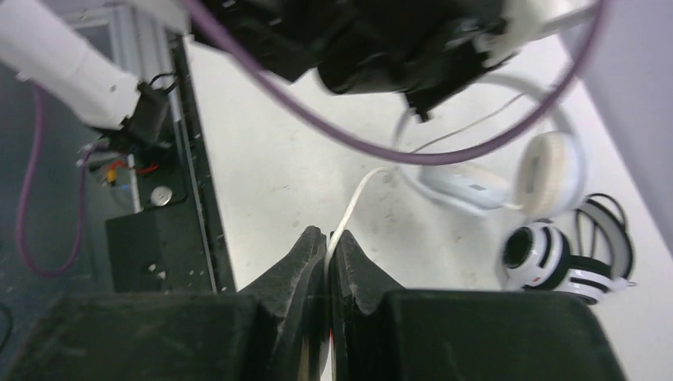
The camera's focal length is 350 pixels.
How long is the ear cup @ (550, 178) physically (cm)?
9 cm

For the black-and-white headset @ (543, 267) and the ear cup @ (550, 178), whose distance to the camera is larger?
The black-and-white headset

